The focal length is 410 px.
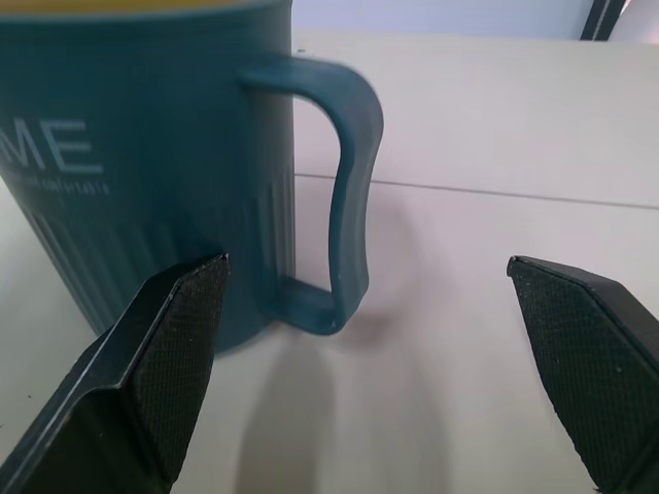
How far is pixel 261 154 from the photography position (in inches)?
3.86

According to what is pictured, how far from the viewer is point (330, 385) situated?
125mm

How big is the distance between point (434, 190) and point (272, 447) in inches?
5.92

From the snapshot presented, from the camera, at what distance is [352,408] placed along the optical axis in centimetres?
11.9

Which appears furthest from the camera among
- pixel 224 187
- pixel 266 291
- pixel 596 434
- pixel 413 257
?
pixel 413 257

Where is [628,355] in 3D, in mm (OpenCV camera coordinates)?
(46, 16, 60)

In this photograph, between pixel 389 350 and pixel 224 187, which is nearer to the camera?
pixel 224 187

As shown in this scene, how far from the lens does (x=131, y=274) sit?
0.101 meters

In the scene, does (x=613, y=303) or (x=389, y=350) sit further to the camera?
(x=389, y=350)

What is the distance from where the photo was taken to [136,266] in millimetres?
99

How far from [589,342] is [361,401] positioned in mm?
69

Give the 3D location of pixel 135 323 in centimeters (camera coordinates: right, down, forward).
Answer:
(-3.0, 1.2, 6.3)

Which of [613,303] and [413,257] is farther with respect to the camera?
[413,257]

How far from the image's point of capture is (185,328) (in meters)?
0.072

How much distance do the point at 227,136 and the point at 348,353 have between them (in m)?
0.080

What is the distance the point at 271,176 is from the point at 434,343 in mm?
78

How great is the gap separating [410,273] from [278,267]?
0.061m

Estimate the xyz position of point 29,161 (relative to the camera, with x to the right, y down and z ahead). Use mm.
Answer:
(-60, -17, 81)

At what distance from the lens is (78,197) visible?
85 millimetres

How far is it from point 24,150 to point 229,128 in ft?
0.132

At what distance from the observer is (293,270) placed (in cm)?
14.6

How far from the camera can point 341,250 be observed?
104mm

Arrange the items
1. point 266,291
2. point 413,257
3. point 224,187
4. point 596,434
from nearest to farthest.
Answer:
point 596,434 < point 224,187 < point 266,291 < point 413,257
